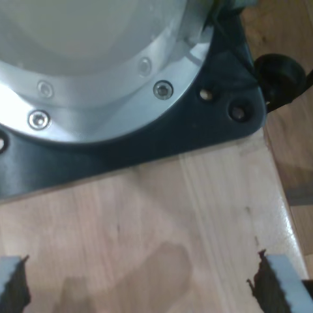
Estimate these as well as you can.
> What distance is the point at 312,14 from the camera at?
104.3 cm
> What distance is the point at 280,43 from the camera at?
102.6 cm
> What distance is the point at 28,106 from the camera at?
14.4 cm
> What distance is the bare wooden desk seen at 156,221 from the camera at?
18.0 cm
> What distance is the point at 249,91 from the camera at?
18.6 cm
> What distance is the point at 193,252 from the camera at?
18.0 cm
